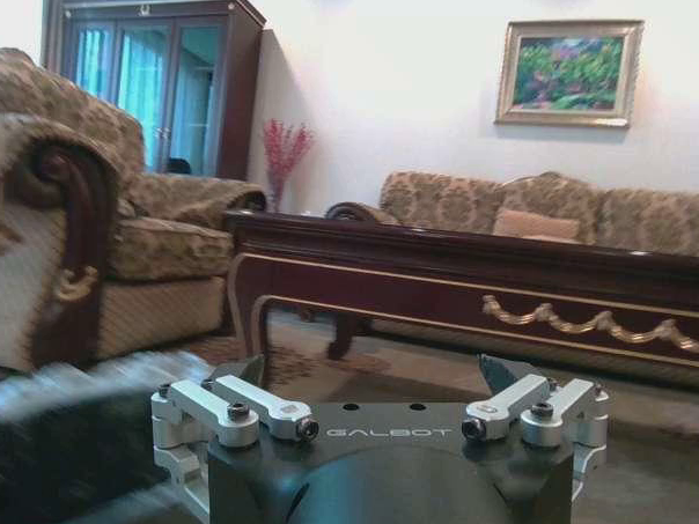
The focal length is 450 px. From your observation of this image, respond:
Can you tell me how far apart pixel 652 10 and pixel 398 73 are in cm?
156.8

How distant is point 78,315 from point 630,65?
316.9 cm

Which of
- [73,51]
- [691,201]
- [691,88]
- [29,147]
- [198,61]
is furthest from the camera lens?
[73,51]

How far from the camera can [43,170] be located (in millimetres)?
1052

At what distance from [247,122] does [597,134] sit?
7.950ft

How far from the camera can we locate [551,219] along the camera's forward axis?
256.8 centimetres

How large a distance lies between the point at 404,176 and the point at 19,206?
7.190ft

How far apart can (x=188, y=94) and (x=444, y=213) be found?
2.049 metres

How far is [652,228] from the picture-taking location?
7.911ft

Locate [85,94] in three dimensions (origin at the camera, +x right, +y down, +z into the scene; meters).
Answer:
(-1.076, -0.683, 1.823)

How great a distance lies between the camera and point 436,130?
309.1cm

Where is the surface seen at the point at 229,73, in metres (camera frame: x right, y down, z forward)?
(-0.841, -1.323, 3.155)

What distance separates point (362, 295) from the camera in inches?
40.47

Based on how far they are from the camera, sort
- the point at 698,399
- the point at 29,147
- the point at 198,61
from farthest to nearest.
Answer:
1. the point at 198,61
2. the point at 698,399
3. the point at 29,147

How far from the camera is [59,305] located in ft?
3.742

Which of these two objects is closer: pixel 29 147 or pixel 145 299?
pixel 29 147

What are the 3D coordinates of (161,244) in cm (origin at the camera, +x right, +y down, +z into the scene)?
(-57.7, -5.3, 138.5)

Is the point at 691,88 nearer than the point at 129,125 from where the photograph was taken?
No

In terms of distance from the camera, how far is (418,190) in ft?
9.291

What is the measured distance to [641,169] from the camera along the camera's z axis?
8.928 ft

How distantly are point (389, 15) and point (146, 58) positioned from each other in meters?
1.825

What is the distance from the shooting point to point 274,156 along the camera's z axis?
127.90 inches

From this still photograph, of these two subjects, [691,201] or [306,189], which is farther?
[306,189]
